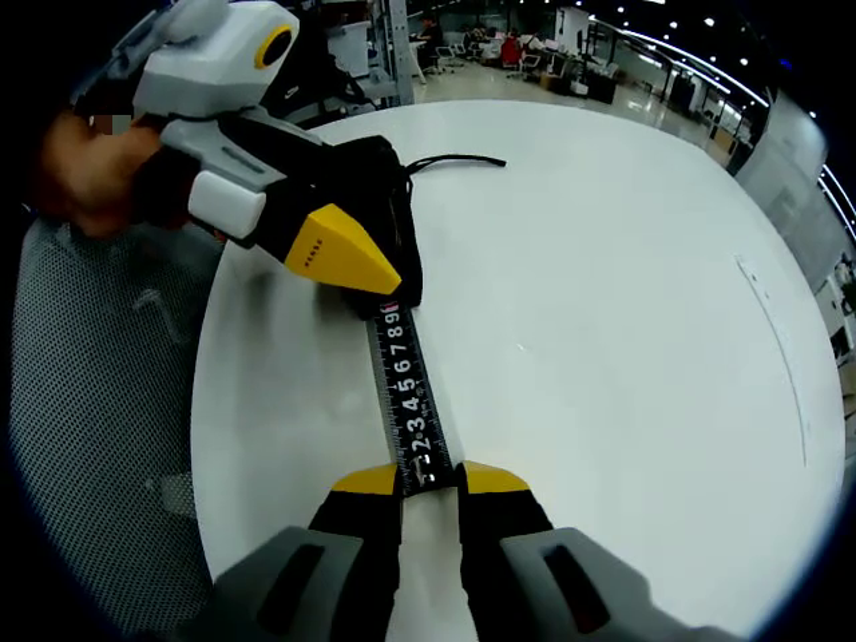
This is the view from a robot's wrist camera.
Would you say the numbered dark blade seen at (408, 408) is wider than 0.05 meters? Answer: nope
